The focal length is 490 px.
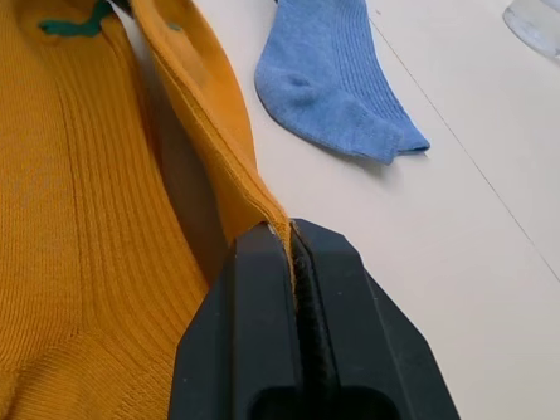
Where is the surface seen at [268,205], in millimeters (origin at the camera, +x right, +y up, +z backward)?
(-3, 1, -110)

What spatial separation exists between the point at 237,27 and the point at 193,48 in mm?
59

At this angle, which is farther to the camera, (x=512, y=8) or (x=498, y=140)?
(x=512, y=8)

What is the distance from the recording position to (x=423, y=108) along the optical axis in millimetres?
306

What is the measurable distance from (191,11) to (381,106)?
0.115 m

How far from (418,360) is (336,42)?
0.254m

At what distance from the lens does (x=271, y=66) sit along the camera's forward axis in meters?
0.247

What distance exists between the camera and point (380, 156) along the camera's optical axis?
0.780 feet

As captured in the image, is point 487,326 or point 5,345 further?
point 487,326

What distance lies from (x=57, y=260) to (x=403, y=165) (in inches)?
7.09

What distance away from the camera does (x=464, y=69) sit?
374mm

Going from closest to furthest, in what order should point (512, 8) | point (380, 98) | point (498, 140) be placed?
point (380, 98), point (498, 140), point (512, 8)

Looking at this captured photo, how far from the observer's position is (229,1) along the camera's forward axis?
0.896ft

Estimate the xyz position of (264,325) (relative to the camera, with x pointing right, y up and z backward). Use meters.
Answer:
(-0.002, -0.015, -0.065)

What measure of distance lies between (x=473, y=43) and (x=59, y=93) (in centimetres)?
35.7

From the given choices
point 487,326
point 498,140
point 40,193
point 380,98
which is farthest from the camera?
point 498,140

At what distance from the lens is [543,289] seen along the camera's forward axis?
25.8cm

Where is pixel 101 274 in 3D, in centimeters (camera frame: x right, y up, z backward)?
(-5.3, -1.9, -14.3)

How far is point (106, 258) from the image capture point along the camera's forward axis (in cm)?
14.7

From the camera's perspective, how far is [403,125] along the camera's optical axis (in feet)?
0.888

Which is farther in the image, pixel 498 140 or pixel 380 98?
pixel 498 140

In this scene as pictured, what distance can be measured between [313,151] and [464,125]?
13.8cm

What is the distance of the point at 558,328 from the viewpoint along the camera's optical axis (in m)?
0.246
